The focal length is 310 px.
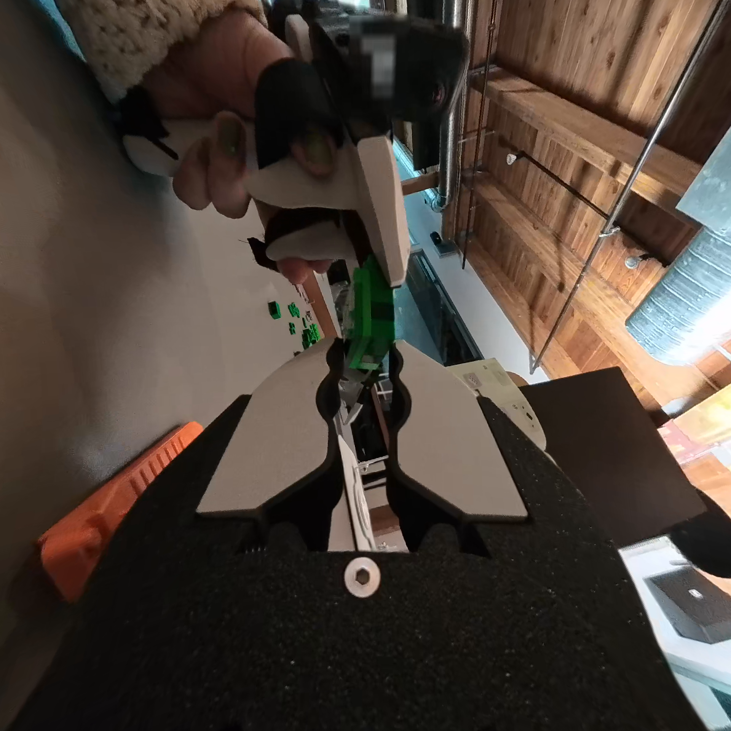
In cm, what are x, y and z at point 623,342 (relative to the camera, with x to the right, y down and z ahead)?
(241.8, -21.6, 287.9)

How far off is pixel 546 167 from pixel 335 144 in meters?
4.770

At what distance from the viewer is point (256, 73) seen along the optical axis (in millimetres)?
127

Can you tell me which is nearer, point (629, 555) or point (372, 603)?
point (372, 603)

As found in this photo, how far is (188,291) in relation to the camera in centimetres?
17.0

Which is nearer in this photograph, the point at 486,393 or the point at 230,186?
the point at 230,186

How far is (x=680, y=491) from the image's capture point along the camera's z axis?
548 millimetres

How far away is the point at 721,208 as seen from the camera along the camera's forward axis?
57.69 inches

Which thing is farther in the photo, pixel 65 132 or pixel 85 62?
pixel 85 62

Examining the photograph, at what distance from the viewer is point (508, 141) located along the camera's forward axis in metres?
4.214

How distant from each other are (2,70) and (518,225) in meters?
4.850

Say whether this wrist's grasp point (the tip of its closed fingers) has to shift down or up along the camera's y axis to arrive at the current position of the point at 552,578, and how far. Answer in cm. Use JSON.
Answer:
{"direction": "down", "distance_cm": 4.6}

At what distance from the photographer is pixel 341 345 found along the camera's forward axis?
12.3 cm

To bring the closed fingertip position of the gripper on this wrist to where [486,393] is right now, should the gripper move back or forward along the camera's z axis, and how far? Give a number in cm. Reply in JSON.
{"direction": "forward", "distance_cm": 41.3}

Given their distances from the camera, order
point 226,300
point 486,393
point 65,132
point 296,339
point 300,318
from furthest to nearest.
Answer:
point 486,393
point 300,318
point 296,339
point 226,300
point 65,132

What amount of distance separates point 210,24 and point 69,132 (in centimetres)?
7.1

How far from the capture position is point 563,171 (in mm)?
3452

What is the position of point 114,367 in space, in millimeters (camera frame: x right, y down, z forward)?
(-87, 1, 107)

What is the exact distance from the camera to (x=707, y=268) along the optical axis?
1.597m

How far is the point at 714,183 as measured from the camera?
146.1 centimetres

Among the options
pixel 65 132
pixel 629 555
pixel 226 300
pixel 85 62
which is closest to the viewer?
pixel 65 132

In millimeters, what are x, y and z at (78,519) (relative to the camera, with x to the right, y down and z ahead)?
(-70, 37, 75)

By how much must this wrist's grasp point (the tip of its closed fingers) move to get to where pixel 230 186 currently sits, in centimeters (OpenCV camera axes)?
(-6.4, -7.5, 0.2)

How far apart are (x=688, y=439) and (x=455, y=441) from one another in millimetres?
3296

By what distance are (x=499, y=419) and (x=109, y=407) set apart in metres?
0.122

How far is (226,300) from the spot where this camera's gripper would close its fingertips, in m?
0.129

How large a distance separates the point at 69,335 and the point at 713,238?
7.956 feet
